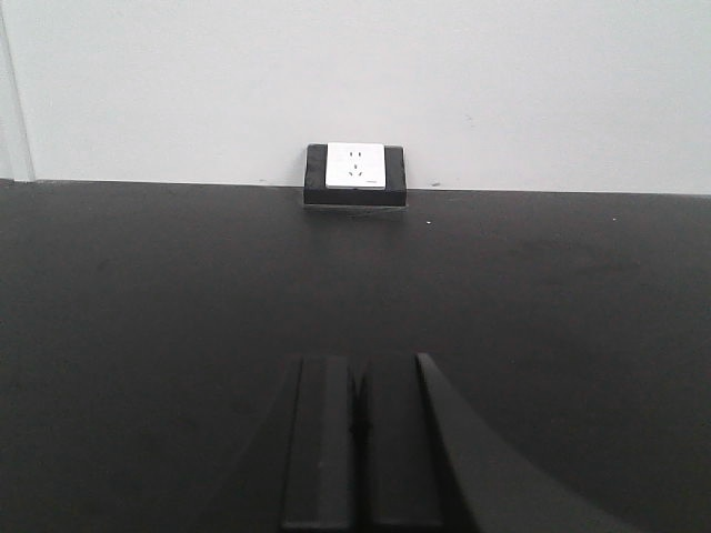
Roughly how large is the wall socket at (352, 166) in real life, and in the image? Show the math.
Actual size ≈ 8.6 cm
Edges: (326, 166), (384, 166)
Size in the image = 384 - 326 = 58 px
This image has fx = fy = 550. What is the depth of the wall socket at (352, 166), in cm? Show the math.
Distance from the camera = focal length * actual size / size in the image = 550 * 8.6 / 58 = 81.6 cm
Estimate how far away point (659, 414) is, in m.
0.39
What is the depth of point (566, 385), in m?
0.41
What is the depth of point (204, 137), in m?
0.84
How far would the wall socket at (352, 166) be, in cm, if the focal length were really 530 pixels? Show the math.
Distance from the camera = focal length * actual size / size in the image = 530 * 8.6 / 58 = 78.6 cm
